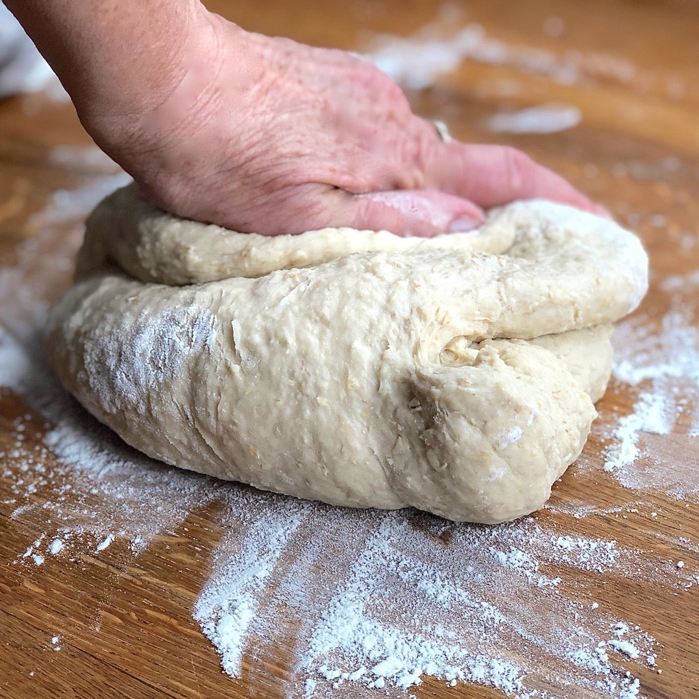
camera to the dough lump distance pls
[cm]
The depth is 41 cm.

